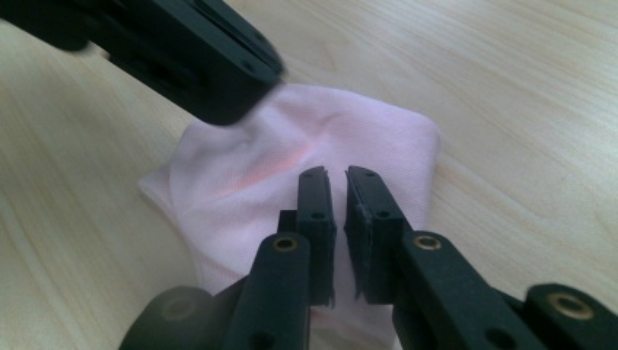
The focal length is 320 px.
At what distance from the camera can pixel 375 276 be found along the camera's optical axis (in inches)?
2.84

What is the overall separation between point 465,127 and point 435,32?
0.069m

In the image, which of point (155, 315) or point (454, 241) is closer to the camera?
point (155, 315)

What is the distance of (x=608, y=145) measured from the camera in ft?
0.440

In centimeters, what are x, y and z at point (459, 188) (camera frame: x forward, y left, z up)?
(12.6, -6.0, -0.6)

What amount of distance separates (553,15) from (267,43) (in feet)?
0.606

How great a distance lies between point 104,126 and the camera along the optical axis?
15.3cm

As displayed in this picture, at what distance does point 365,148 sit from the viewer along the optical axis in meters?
0.116

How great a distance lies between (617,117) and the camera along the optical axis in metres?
0.142

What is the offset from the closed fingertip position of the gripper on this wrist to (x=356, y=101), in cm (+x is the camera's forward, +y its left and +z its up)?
(1.4, -1.0, 3.6)

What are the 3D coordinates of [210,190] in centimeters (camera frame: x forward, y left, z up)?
(10.9, 3.4, -0.5)

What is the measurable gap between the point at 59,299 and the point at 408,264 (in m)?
0.121

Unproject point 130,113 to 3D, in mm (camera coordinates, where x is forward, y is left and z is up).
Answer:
(157, 89, 31)

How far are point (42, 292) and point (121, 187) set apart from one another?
4.5 centimetres

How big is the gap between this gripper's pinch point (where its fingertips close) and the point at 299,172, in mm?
14

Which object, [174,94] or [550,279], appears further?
[550,279]

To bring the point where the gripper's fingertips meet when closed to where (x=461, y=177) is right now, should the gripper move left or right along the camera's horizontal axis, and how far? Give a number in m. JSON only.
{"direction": "right", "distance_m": 0.053}

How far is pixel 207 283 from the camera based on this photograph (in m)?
0.095

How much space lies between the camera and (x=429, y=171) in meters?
0.110

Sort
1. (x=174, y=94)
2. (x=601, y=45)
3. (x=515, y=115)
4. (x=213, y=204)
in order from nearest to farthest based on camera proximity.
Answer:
(x=174, y=94) < (x=213, y=204) < (x=515, y=115) < (x=601, y=45)

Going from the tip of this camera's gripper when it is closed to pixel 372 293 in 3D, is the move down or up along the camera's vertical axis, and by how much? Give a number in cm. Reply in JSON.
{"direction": "down", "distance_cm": 2.1}

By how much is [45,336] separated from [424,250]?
0.407 feet

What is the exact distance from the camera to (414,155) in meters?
0.109

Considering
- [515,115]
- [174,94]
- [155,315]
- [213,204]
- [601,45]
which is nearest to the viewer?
[155,315]

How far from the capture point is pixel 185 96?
79 millimetres

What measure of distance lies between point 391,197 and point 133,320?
94 mm
